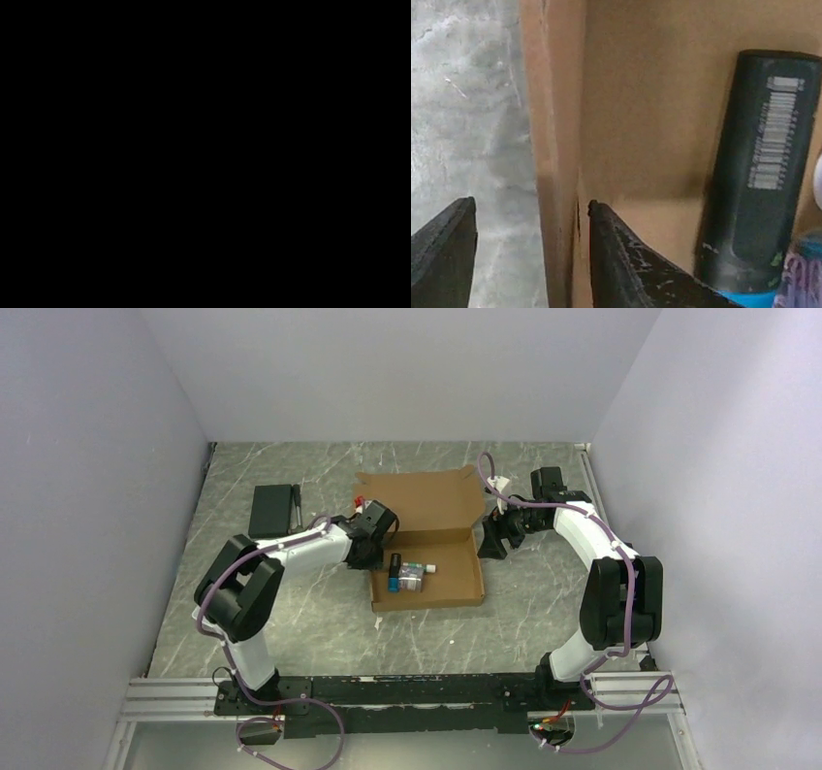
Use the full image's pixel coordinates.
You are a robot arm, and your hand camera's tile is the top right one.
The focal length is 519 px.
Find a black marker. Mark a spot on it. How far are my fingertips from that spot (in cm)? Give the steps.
Where the fingertips would meet: pixel (532, 210), depth ≈ 14.9 cm
Black marker: pixel (761, 159), depth ≈ 14.6 cm
Forward = object depth - fingertip depth = 14.6 - 14.9 = -0.3 cm
Right of the fingertips ≈ 6.5 cm
Down from the fingertips ≈ -1.4 cm
Straight-line distance = sqrt(forward^2 + right^2 + down^2) = sqrt((-0.3)^2 + 6.5^2 + (-1.4)^2) = 6.7 cm
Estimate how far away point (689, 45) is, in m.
0.146
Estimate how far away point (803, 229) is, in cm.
16.8
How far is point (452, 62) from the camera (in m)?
0.151
